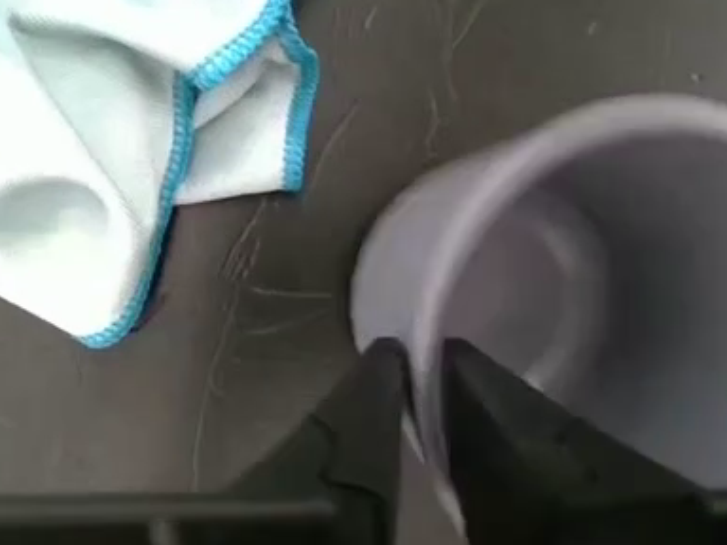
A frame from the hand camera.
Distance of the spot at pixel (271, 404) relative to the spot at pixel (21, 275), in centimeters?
7.5 cm
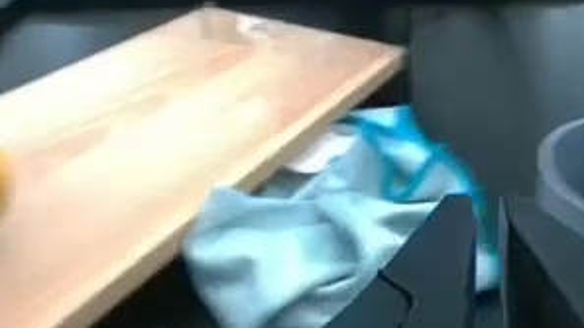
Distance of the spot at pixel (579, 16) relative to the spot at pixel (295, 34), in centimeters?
31.8 cm
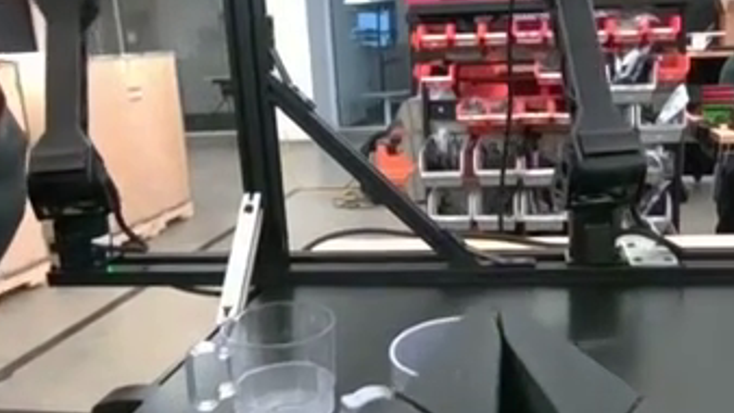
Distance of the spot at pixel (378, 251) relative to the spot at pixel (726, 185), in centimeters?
213.8 cm
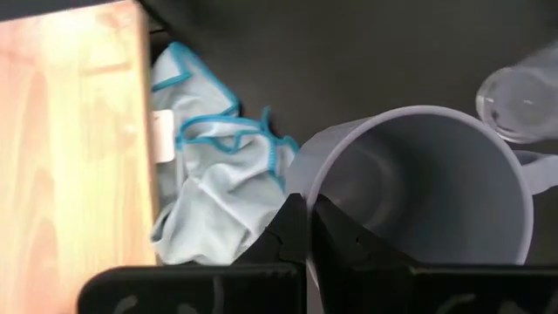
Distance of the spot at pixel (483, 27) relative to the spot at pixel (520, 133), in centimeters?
10.1 cm
